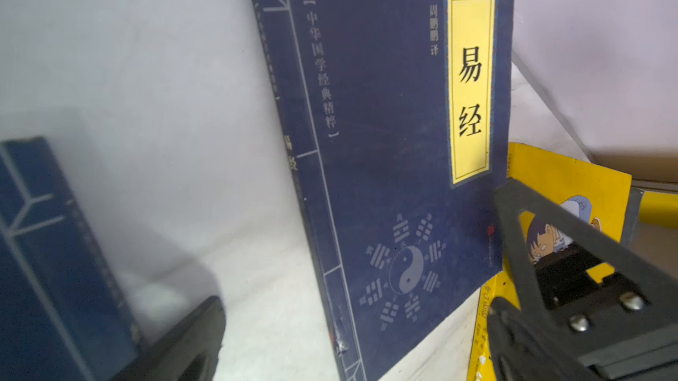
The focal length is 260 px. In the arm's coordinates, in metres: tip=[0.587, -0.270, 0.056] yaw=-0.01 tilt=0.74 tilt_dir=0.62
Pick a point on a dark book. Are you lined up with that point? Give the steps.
Dark book: at (384, 28)
Going straight down, the gripper lands at: (316, 282)
Gap right in the picture ≈ 0.024 m
Gap up in the picture ≈ 0.103 m
Picture right, in the arm's axes = (cos(yaw), sin(yaw)) = (cos(-0.01), sin(-0.01)) = (1.000, -0.010)
Picture up, in the arm's axes = (-sin(yaw), cos(yaw)) = (0.010, 1.000)
Move = gap right × picture right + gap up × picture up = 0.024 × (1.000, -0.010) + 0.103 × (0.010, 1.000) = (0.025, 0.103) m
New position = tip + move = (0.587, -0.270) + (0.025, 0.103) = (0.612, -0.167) m
Length of the move = √(0.025² + 0.103²) = 0.106 m
Lined up (within 0.02 m)? 0.106 ≥ 0.02, so no
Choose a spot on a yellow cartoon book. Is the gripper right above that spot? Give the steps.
Yellow cartoon book: at (590, 189)
Going straight down, the gripper lands at: (316, 282)
Gap right in the picture ≈ 0.250 m
Gap up in the picture ≈ 0.019 m
Picture right, in the arm's axes = (cos(yaw), sin(yaw)) = (cos(-0.01), sin(-0.01)) = (1.000, -0.010)
Picture up, in the arm's axes = (-sin(yaw), cos(yaw)) = (0.010, 1.000)
Move = gap right × picture right + gap up × picture up = 0.250 × (1.000, -0.010) + 0.019 × (0.010, 1.000) = (0.250, 0.017) m
New position = tip + move = (0.587, -0.270) + (0.250, 0.017) = (0.837, -0.253) m
Length of the move = √(0.250² + 0.017²) = 0.251 m
Lined up (within 0.02 m)? 0.251 ≥ 0.02, so no
